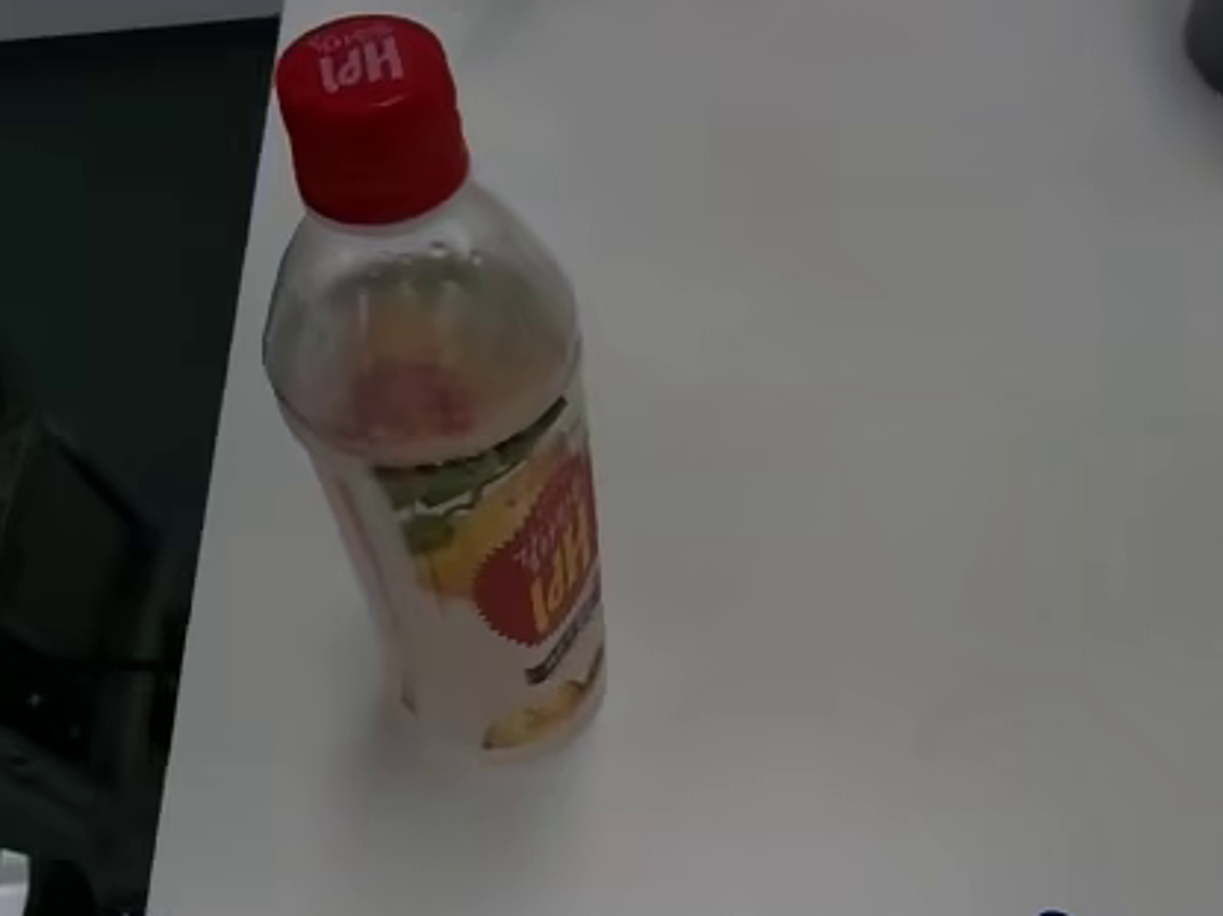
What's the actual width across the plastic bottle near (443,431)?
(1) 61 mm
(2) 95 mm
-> 1
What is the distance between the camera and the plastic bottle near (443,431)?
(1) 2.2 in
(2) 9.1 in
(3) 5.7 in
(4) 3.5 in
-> 2
